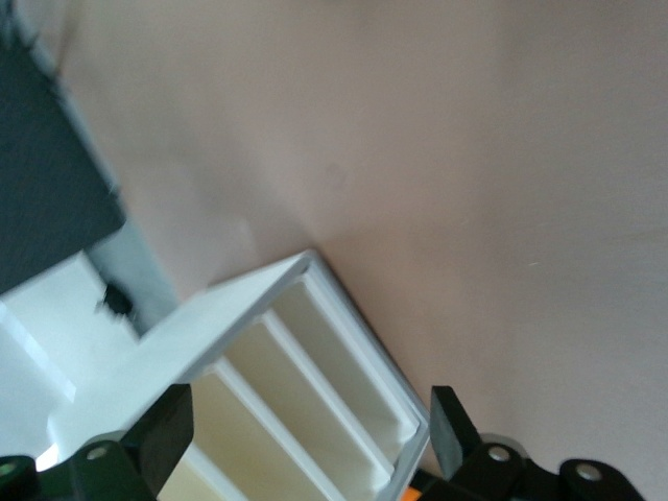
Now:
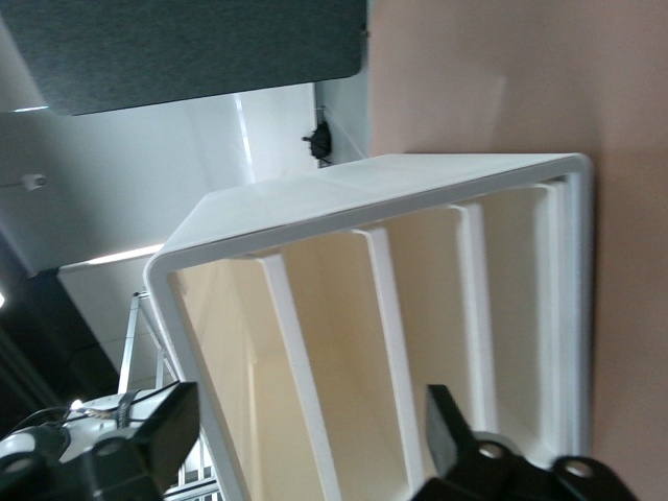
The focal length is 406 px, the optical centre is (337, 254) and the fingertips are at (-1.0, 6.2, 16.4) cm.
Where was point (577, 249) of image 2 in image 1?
[340, 300]
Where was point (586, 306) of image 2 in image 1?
[365, 329]
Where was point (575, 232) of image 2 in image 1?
[332, 291]
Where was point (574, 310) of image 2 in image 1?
[361, 335]
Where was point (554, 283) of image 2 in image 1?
[341, 326]
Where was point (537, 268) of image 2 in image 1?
[329, 322]
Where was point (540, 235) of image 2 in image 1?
[316, 305]
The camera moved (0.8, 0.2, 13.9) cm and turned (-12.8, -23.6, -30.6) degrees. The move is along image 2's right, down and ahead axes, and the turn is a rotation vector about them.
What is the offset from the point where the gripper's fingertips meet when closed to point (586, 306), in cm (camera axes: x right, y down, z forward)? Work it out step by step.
Match in image 1: (365, 329)
Lens distortion: small
Without the rotation = (365, 329) rotated by (12.8, 23.6, 30.6) degrees = (515, 294)
Parallax in x = 515 - 586 = -71 px
Pixels from centre = 515 - 337 = 178 px
Depth = (focal length × move right - pixels from centre × move ahead) / parallax = (406 × 0.8 - 178 × 13.9) / (-71) = (324.8 - 2474.2) / (-71) = -2149.4 / (-71) = 30.3 cm
Right of the camera ≈ 18.8 cm
Down from the camera ≈ 3.9 cm
From the fingertips = (right, down, depth) - fingertips = (18.8, 3.9, 30.3) - (-1.0, 6.2, 16.4) = (19.8, -2.3, 13.9) cm
Between the fingers? no
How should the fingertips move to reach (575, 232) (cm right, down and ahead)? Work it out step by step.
Match in image 1: (332, 291)
Lens distortion: small
Without the rotation = (332, 291) rotated by (12.8, 23.6, 30.6) degrees = (506, 241)
Parallax in x = 506 - 575 = -69 px
Pixels from centre = 506 - 337 = 169 px
Depth = (focal length × move right - pixels from centre × move ahead) / parallax = (406 × 0.8 - 169 × 13.9) / (-69) = (324.8 - 2349.1) / (-69) = -2024.3 / (-69) = 29.3 cm
Right of the camera ≈ 17.4 cm
Down from the camera ≈ -1.7 cm
From the fingertips = (right, down, depth) - fingertips = (17.4, -1.7, 29.3) - (-1.0, 6.2, 16.4) = (18.4, -7.9, 12.9) cm
Between the fingers? no
